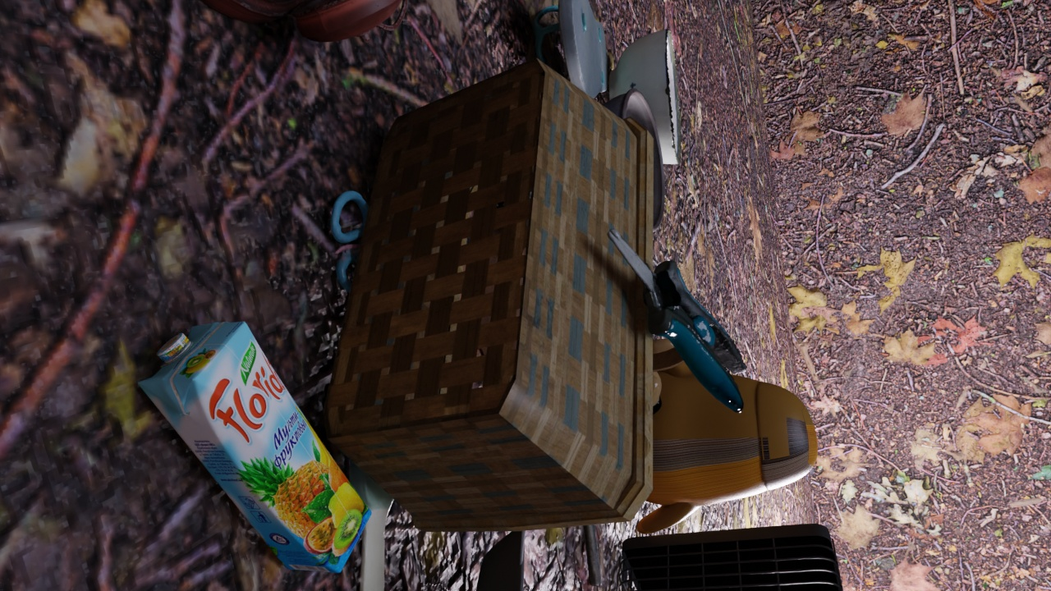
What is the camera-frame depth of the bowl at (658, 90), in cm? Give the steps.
Edges: (658, 31), (666, 164)
Physical size parallel to the image plane ≈ 15.7 cm
Apparent size = √((666 - 658)² + (164 - 31)²) = 133 px
Focal length ≈ 750 px
Depth = focal length × physical size / apparent size = 750 × 15.7 / 133 = 88.5 cm
